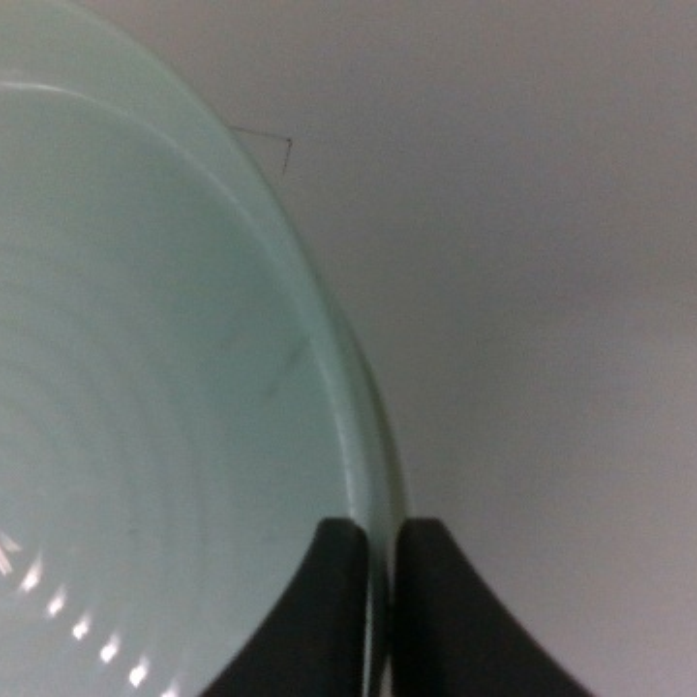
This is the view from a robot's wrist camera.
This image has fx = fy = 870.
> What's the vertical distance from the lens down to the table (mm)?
162 mm.
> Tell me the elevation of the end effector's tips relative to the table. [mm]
43 mm.
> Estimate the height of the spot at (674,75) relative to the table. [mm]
0 mm.
